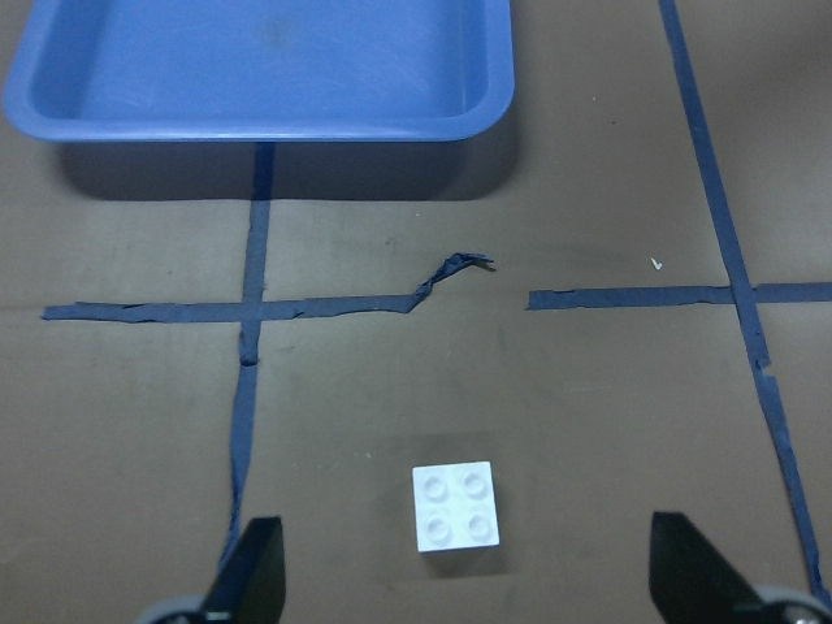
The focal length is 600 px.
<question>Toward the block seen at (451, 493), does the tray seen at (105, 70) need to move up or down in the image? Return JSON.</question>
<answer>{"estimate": "down"}</answer>
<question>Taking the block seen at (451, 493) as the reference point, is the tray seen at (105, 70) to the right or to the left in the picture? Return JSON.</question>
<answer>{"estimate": "left"}</answer>
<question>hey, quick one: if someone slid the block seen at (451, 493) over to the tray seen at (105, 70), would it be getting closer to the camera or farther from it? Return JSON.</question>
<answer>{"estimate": "farther"}</answer>
